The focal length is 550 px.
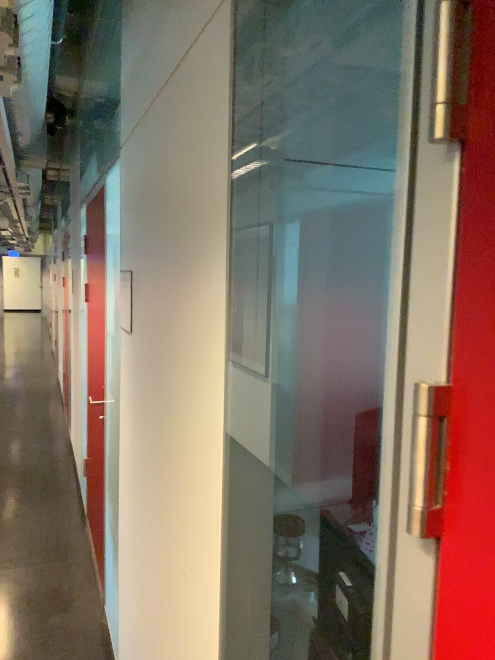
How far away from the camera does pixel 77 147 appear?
414 centimetres

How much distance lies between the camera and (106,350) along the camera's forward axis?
8.66 feet

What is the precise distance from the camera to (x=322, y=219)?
0.95 m

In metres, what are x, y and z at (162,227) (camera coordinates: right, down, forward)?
(-0.21, -0.24, 1.38)

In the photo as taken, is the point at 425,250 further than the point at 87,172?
No

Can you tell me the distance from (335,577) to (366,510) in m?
1.05

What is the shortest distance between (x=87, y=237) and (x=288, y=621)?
2313 mm

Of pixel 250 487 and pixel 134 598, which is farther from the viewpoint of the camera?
pixel 134 598

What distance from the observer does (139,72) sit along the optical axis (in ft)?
5.75

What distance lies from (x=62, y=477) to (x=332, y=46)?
398cm

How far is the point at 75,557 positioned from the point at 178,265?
265 centimetres

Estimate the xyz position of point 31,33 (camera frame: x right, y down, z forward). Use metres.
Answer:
(-0.83, -1.11, 2.11)

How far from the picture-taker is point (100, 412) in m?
3.05

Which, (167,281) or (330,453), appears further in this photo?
(330,453)

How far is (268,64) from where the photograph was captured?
2.91ft

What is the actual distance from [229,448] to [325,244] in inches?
15.3

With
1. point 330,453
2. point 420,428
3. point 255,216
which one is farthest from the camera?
point 330,453

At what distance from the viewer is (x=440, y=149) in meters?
0.43

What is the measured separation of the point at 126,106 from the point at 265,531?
1583 millimetres

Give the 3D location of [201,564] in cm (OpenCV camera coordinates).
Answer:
(-9, 47, 107)

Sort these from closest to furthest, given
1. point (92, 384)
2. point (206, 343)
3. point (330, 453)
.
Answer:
1. point (206, 343)
2. point (330, 453)
3. point (92, 384)

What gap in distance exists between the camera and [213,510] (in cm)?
98

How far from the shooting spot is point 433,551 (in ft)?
1.42
